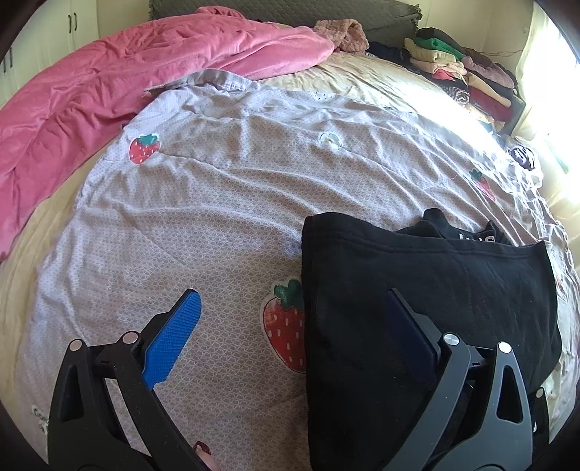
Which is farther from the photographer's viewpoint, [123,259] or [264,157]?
[264,157]

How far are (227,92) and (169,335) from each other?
0.459 m

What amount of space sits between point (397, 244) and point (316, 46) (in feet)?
2.648

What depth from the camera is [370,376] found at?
113 millimetres

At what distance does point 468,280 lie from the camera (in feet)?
0.522

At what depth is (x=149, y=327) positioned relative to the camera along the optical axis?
73 mm

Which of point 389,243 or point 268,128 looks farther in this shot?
point 268,128

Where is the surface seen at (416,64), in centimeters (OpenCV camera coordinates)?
(93.7, -123.1, 110.2)

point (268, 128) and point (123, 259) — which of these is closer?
point (123, 259)

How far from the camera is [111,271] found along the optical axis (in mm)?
153

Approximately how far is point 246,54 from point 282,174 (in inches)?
18.87

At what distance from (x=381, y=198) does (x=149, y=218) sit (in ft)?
0.797

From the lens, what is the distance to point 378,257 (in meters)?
0.160

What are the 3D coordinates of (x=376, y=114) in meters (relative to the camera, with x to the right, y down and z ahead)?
(0.164, -0.221, 0.357)

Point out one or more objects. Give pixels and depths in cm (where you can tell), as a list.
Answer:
- pink blanket (119, 80)
- strawberry-print sheet (218, 202): 20.9 cm
- folded black garment (427, 290): 14.4 cm

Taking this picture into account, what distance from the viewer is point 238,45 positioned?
0.436 metres

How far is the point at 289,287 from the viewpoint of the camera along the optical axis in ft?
0.551

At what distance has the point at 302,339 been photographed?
0.147 meters
